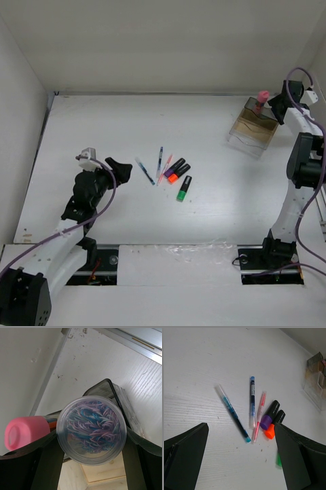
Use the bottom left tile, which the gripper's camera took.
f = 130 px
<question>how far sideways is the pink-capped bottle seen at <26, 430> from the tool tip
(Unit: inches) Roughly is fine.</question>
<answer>3 inches left</answer>
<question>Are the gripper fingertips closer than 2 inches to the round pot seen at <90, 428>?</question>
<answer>yes</answer>
